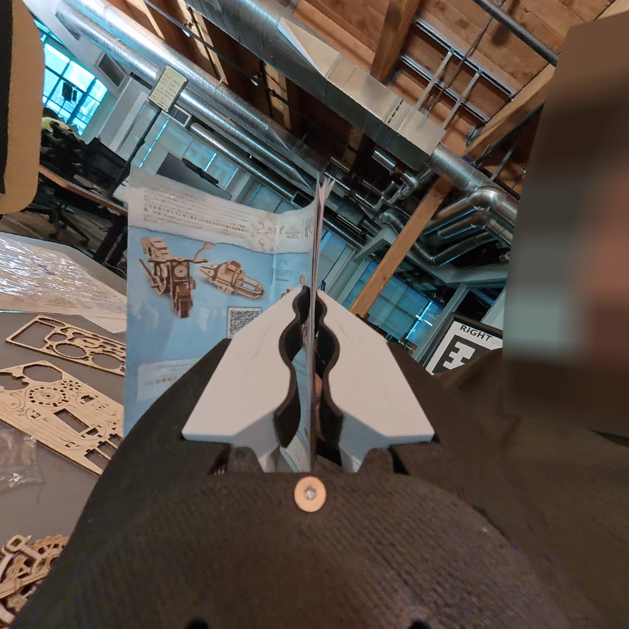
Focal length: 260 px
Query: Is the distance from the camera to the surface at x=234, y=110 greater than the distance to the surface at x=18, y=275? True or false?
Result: true
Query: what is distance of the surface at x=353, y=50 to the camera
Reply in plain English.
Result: Depth: 2.76 meters.
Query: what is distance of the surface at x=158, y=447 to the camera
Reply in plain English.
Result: The surface at x=158, y=447 sits about 0.06 meters away.
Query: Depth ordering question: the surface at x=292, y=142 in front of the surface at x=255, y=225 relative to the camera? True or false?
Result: false
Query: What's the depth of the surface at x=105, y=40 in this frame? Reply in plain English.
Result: The depth is 4.73 meters.
